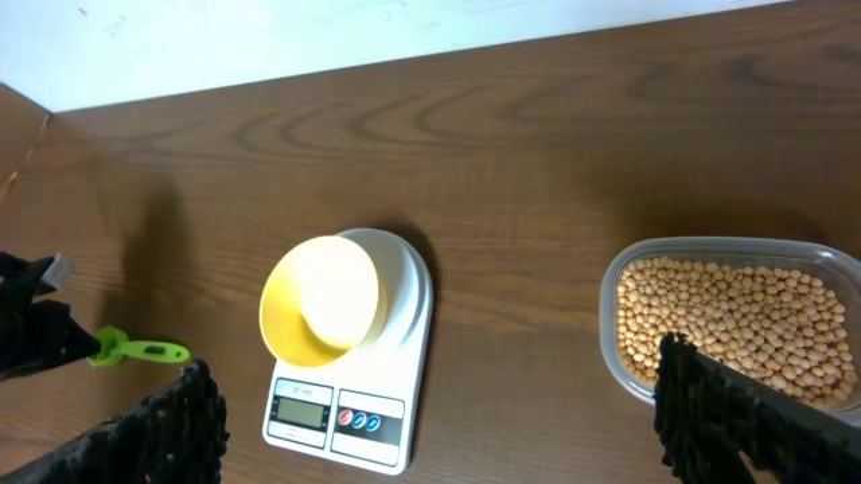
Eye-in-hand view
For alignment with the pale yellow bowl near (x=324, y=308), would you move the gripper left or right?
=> Left.
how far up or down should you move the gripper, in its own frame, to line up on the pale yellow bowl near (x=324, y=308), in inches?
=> Down: 6.5 in.
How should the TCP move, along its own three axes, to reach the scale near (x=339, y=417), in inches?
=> Left: 3.2 in, down: 9.6 in and forward: 8.8 in.
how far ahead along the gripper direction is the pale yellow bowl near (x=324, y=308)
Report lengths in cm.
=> 28.6 cm.
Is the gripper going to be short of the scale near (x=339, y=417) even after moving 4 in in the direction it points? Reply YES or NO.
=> YES.
